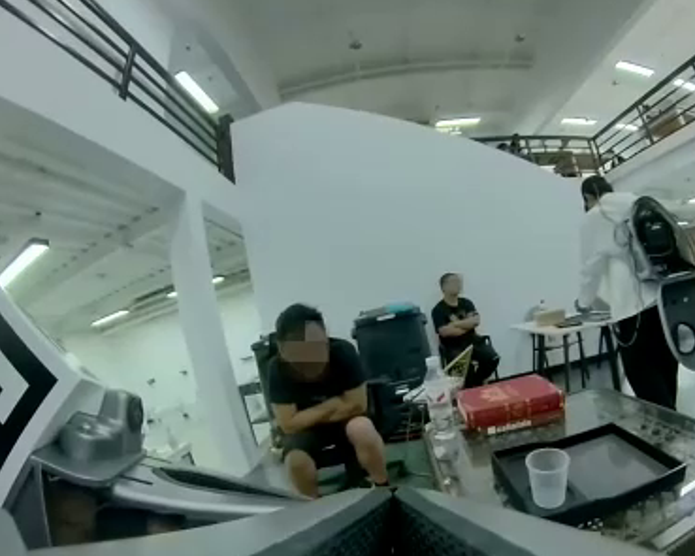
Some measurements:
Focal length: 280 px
* **cup (x, y):** x=549, y=477
